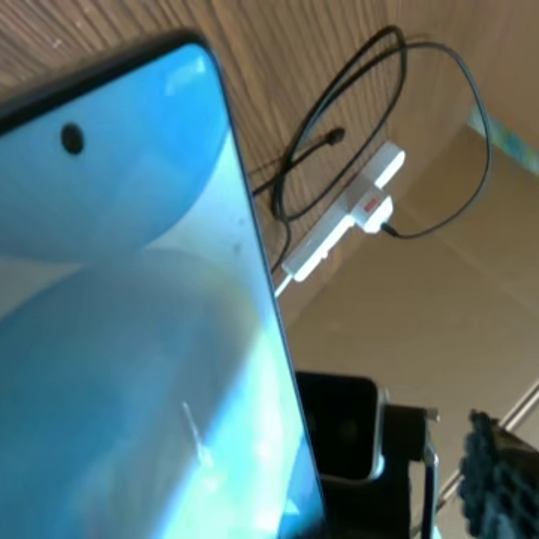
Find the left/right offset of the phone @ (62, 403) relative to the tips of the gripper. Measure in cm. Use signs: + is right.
-2.4
